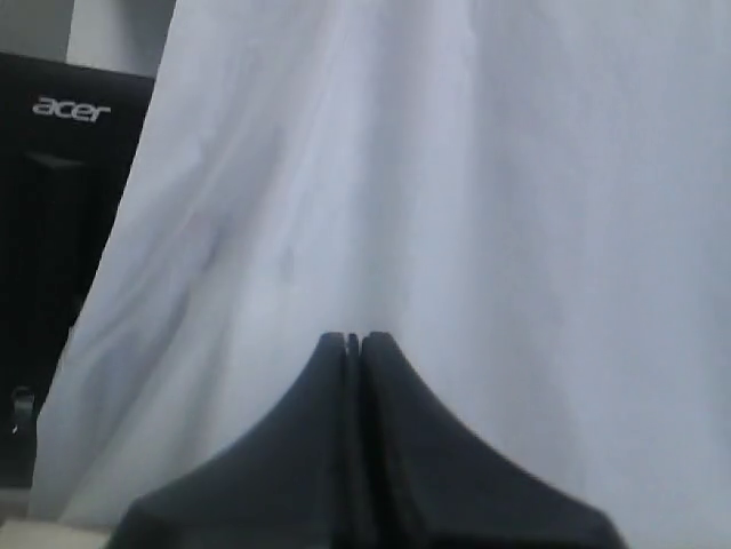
Estimate the real-world distance between point column 331, row 375 and point column 232, row 370. Measure in metres. Format: JSON
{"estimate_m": 0.554}

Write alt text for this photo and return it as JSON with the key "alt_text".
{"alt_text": "Dark gripper fingers in front of a large hanging pale cloth, with a black Acer-branded device partly visible at the left."}

How far is it from the white cloth at column 457, row 172 over to point column 263, row 375 (metres)? Format: JSON
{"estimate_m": 0.322}

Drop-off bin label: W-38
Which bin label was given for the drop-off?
W-38

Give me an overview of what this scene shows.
A large pale cloth hangs in loose folds across most of the view, partly covering a black object with an Acer logo on the left. The dark fingers of a gripper rise from the bottom edge and meet near the middle. The picture is dim and slightly blurry.

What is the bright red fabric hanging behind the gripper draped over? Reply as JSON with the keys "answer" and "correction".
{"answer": "It hangs partly in front of a black object, but what holds it up can't be seen.", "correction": "The fabric is white or pale grey, not bright red."}

